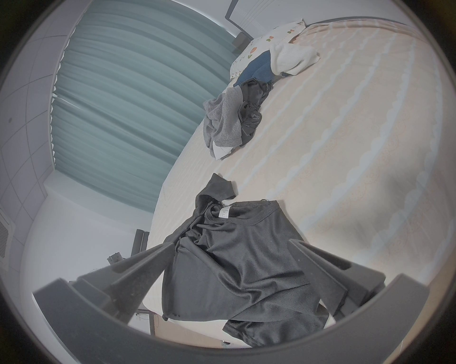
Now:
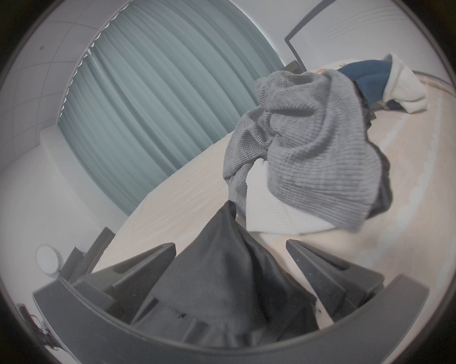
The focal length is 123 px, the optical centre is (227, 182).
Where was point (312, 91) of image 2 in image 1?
[217, 111]
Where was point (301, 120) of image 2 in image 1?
[216, 122]
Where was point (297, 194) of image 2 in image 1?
[219, 143]
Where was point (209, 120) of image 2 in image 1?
[187, 107]
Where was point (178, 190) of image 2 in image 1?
[187, 166]
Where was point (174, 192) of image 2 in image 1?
[185, 168]
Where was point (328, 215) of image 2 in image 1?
[227, 145]
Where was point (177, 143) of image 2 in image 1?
[169, 135]
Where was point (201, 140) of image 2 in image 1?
[187, 125]
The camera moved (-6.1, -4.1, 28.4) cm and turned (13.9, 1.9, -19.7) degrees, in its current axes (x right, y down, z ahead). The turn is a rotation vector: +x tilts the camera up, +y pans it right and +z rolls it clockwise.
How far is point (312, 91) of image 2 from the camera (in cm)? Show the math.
In image 1: (217, 111)
Lens distortion: too large to triangulate
Depth ≈ 8.1 cm
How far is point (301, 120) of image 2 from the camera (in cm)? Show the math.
In image 1: (216, 122)
Lens distortion: too large to triangulate
Depth ≈ 8.8 cm
